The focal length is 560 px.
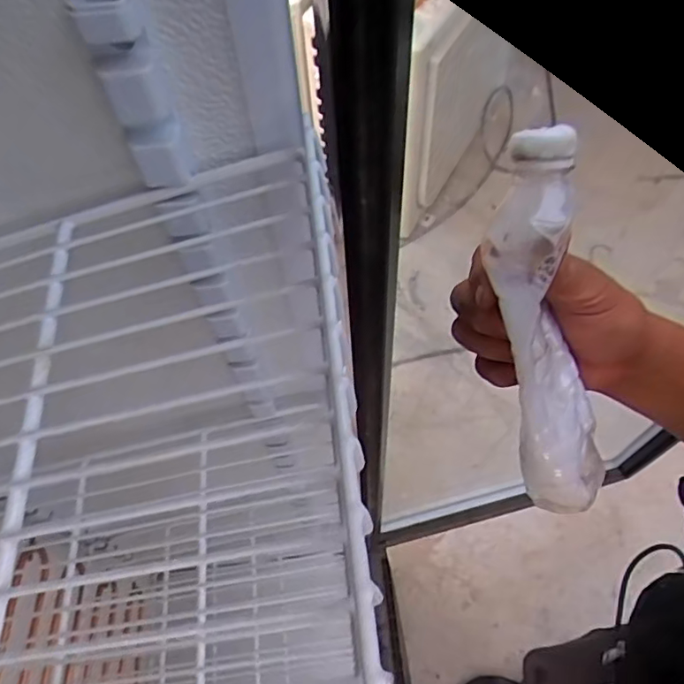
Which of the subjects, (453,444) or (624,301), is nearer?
(624,301)

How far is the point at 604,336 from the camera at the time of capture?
0.335 meters

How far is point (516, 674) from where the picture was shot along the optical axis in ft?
4.180

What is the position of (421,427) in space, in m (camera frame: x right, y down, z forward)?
(0.230, 0.245, 1.621)

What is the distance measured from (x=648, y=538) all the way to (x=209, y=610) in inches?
51.68

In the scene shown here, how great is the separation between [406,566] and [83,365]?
3.937 ft

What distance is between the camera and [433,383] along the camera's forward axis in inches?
64.35

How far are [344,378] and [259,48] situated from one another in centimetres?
27.3

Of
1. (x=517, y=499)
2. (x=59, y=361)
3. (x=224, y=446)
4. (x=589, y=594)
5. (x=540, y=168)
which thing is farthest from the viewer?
(x=589, y=594)

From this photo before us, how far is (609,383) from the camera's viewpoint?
0.372m

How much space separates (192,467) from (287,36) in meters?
0.353

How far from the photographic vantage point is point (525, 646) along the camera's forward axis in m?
1.300

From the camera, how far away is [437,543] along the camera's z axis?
1.430 meters

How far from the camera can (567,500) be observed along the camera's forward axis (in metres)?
0.325

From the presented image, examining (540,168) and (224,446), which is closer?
(540,168)

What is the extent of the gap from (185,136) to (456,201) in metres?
1.941

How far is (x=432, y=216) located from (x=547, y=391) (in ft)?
5.357

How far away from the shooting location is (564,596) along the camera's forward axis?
1.353 meters

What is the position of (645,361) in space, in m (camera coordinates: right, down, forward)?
(0.192, 0.013, 0.356)

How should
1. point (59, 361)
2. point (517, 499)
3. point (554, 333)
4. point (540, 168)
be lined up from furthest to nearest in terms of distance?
point (517, 499)
point (59, 361)
point (554, 333)
point (540, 168)

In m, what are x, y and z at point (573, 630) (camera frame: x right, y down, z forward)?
(0.548, 0.681, 1.330)

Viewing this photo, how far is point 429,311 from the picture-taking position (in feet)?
5.928
